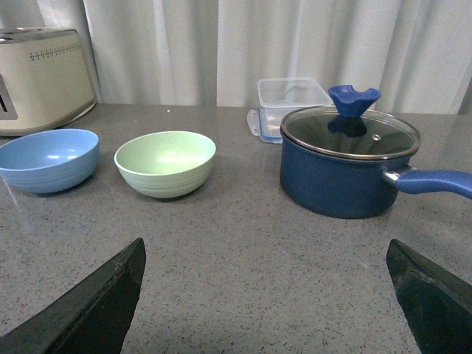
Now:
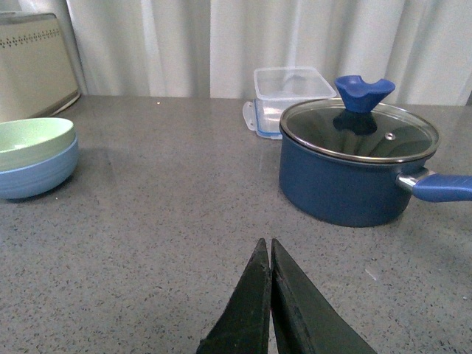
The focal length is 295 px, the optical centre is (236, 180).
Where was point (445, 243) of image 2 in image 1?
[428, 233]
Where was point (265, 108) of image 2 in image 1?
[268, 115]
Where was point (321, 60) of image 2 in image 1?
[321, 71]
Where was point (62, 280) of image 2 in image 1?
[90, 259]
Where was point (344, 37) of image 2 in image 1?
[341, 51]
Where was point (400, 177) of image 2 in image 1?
[385, 172]
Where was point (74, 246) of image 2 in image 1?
[98, 232]
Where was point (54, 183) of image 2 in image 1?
[79, 179]
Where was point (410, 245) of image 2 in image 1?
[396, 234]
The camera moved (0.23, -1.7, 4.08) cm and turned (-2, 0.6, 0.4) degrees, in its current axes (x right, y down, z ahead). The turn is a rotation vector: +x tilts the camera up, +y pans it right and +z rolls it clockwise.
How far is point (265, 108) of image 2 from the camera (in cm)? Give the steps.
Same point in image 1: (268, 115)
Lens distortion: small
With the camera's turn undone = (268, 115) rotated by (2, -0.6, -0.4) degrees = (265, 104)
Parallax in y = 104 - 108 = -4 px, too small to triangulate
Depth ~ 47.8 cm
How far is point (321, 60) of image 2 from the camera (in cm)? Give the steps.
Same point in image 1: (321, 71)
Lens distortion: small
With the camera's turn undone = (321, 71) rotated by (2, -0.6, -0.4) degrees = (318, 59)
Parallax in x = 318 - 321 = -3 px, too small to triangulate
Depth ~ 63.7 cm
